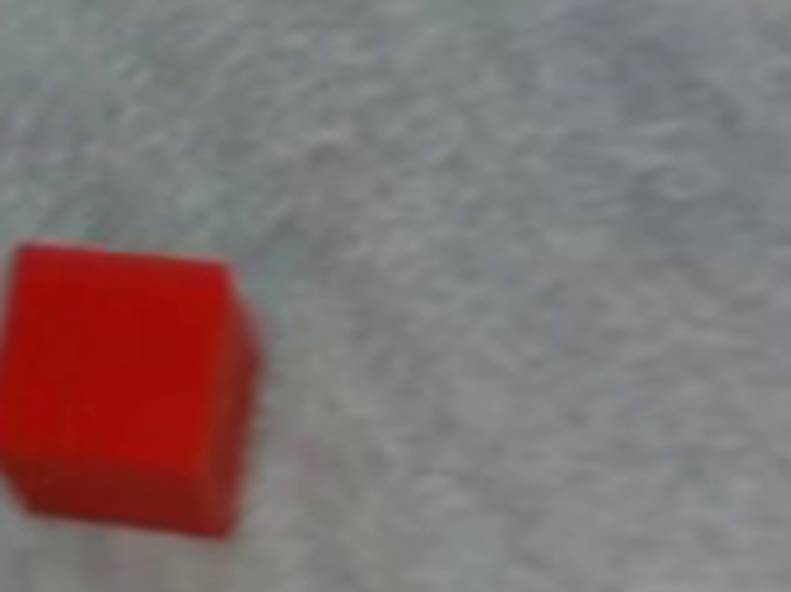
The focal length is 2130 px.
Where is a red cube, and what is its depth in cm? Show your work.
Pixel: (113, 387)
Edges: (102, 525), (136, 254)
Apparent size = √((136 - 102)² + (525 - 254)²) = 273 px
Real size ≈ 5.1 cm
Distance from the camera = focal length · real size / apparent size = 2130 · 5.1 / 273 = 39.8 cm
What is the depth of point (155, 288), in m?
0.367
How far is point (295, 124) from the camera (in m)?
0.417
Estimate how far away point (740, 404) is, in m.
0.380
